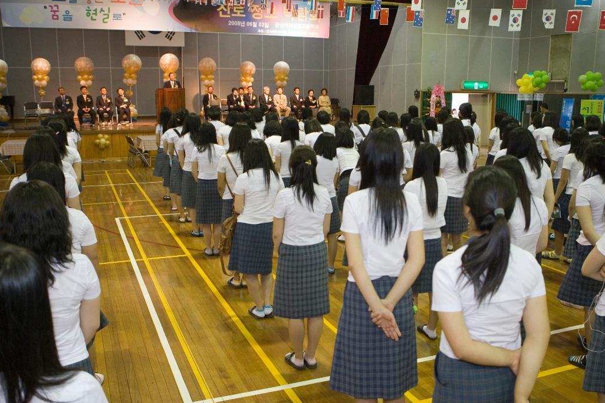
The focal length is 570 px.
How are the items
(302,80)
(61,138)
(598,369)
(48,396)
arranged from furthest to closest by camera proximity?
(302,80) > (61,138) > (598,369) > (48,396)

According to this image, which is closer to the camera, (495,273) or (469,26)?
(495,273)

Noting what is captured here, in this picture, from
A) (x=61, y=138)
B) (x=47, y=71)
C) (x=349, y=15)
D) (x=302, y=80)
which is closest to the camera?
(x=61, y=138)

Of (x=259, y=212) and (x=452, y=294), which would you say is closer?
(x=452, y=294)

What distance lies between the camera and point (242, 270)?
162 inches

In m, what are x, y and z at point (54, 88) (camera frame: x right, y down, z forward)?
(-7.32, -3.34, 16.96)

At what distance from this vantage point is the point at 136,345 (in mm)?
3963

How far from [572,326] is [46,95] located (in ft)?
54.2

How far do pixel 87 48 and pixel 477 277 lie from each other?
17.7 metres

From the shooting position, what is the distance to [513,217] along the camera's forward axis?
2846mm

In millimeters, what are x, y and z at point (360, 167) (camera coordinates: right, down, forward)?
(250, -148, 2429)

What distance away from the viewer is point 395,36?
16.0 m

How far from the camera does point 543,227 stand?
2989 millimetres

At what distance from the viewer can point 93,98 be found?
1742cm

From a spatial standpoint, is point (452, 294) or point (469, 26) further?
point (469, 26)

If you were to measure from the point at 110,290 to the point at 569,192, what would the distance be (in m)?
4.17

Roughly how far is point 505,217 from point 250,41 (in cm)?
1786

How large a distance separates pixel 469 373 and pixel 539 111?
11.2 meters

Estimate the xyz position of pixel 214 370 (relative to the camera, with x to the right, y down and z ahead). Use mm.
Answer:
(-561, 1077, 3604)

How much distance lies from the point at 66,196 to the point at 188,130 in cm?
261

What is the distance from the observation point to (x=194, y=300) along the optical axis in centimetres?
482

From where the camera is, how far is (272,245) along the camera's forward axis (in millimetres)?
4119

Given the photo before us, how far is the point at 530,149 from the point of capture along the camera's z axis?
3887 millimetres
